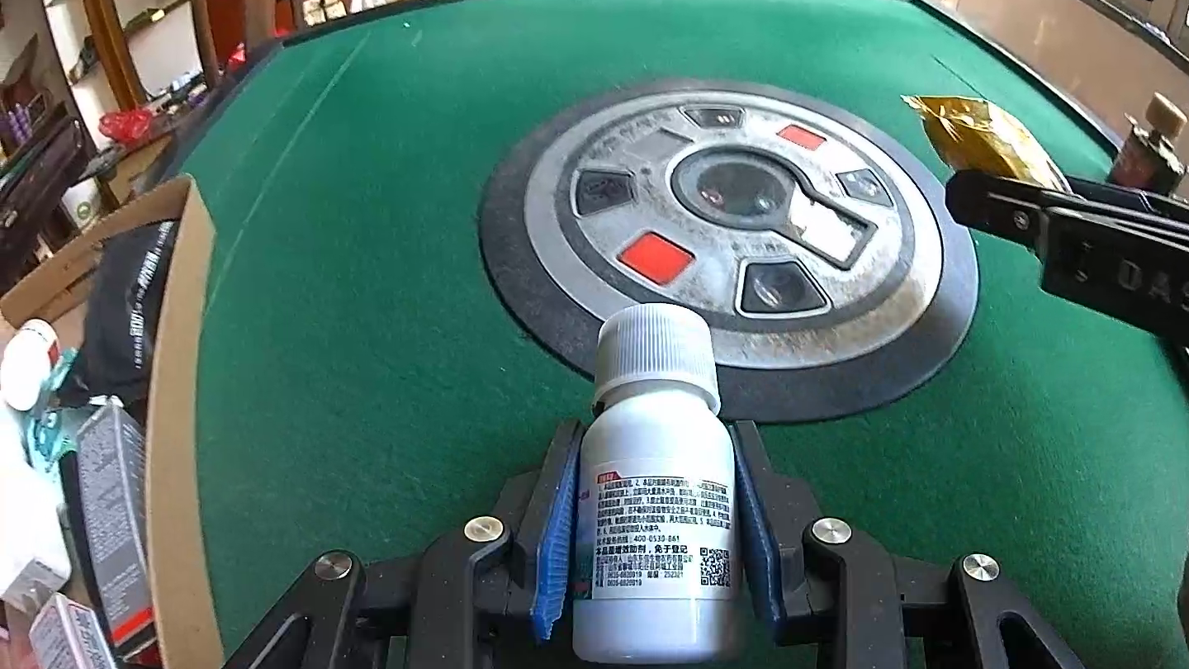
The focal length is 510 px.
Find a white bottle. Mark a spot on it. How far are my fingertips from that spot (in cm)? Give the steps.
Where the fingertips would meet: at (653, 449), depth ≈ 13.1 cm
White bottle: at (660, 504), depth ≈ 8.8 cm
Ahead = object depth - fingertip depth = 8.8 - 13.1 = -4.3 cm
Right of the fingertips ≈ 0.2 cm
Down from the fingertips ≈ -0.1 cm
Total distance = sqrt(ahead^2 + right^2 + down^2) = sqrt((-4.3)^2 + 0.2^2 + (-0.1)^2) = 4.3 cm
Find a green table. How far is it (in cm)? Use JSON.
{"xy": [347, 289], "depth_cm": 18.4}
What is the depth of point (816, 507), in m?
0.084
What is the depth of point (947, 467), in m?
0.142
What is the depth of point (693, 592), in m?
0.079
